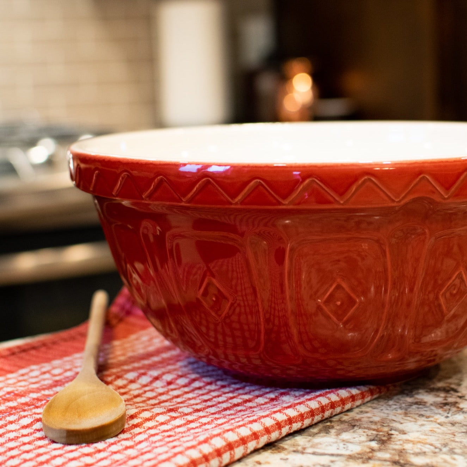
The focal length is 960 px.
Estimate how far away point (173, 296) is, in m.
0.527
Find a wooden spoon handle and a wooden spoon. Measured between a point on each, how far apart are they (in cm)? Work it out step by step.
Wooden spoon handle: at (95, 330), depth ≈ 62.8 cm
Wooden spoon: at (87, 394), depth ≈ 51.7 cm
Difference in the image plane ≈ 2.6 cm
Depth difference = 62.8 - 51.7 = 11.1 cm
Straight-line distance = sqrt(difference in the image plane^2 + depth difference^2) = sqrt(2.6^2 + 11.1^2) = 11.4 cm
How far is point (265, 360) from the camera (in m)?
0.520
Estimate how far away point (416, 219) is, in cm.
47.5
